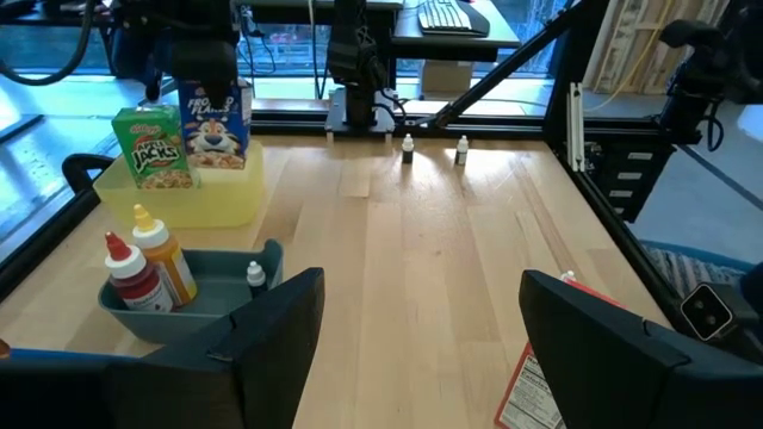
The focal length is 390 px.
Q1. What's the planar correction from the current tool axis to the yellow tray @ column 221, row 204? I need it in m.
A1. 0.222 m to the left; 0.096 m down

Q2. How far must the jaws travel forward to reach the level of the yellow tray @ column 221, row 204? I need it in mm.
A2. 372 mm

